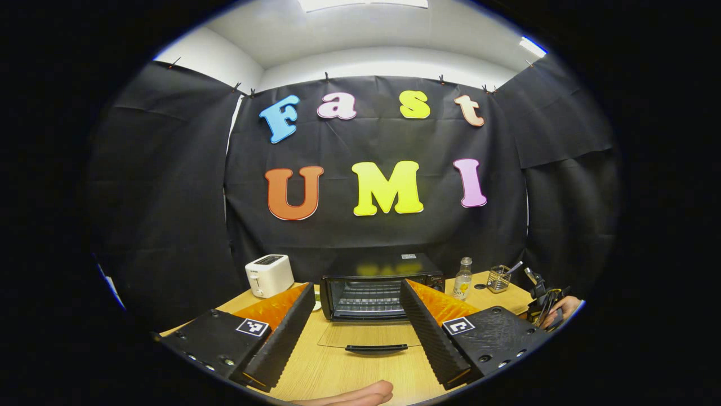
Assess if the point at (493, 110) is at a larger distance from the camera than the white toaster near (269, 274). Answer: yes
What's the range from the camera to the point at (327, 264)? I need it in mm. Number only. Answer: 842
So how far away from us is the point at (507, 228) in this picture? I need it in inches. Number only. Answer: 30.6
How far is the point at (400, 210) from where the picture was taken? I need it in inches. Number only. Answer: 33.4
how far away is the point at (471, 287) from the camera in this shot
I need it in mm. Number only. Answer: 567
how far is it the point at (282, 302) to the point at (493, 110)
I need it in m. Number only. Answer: 1.431
